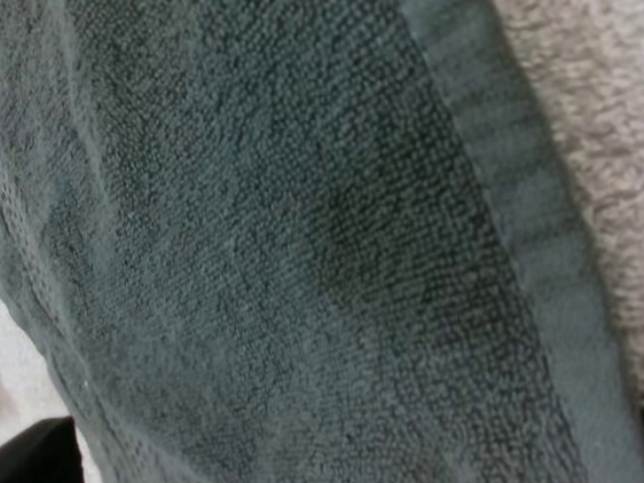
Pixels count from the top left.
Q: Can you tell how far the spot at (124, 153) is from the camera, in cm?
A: About 16 cm
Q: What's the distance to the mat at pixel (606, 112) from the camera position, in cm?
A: About 9 cm
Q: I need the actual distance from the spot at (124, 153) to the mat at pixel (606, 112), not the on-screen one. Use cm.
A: About 11 cm
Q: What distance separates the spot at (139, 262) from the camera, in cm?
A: About 17 cm
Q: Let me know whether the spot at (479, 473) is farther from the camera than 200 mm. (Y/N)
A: N
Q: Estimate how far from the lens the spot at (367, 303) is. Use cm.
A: About 12 cm
